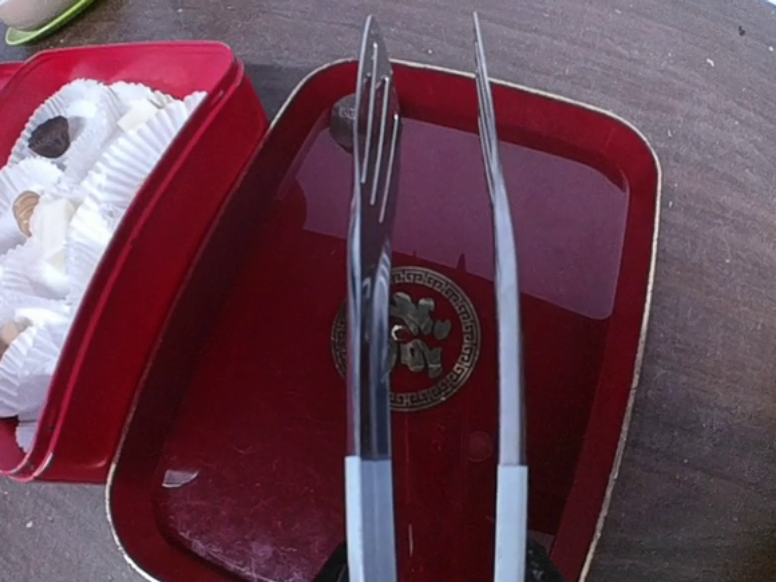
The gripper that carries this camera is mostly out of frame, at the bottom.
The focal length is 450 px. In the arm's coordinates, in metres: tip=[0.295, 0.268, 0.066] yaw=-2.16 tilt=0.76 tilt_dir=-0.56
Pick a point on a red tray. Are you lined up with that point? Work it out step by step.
Red tray: at (226, 482)
Spot straight below the gripper: (443, 532)
Gap right in the picture ≈ -0.081 m
Gap up in the picture ≈ 0.015 m
Picture right, in the arm's axes = (cos(yaw), sin(yaw)) = (cos(-2.16), sin(-2.16)) = (-0.556, -0.831)
Picture up, in the arm's axes = (-sin(yaw), cos(yaw)) = (0.831, -0.556)
Move = gap right × picture right + gap up × picture up = -0.081 × (-0.556, -0.831) + 0.015 × (0.831, -0.556) = (0.058, 0.059) m
Target = tip + move = (0.295, 0.268) + (0.058, 0.059) = (0.353, 0.327) m
Distance to move = √(0.058² + 0.059²) = 0.083 m
Lined up (within 0.02 m)? 0.083 ≥ 0.02, so no
